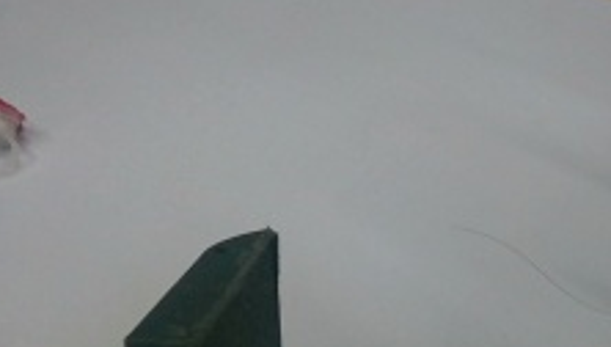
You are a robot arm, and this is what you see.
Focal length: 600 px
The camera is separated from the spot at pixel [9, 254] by 25 cm.
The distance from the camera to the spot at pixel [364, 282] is 22 cm.
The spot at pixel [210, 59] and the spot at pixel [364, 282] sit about 18 cm from each other.
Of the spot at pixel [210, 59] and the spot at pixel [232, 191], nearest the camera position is the spot at pixel [232, 191].
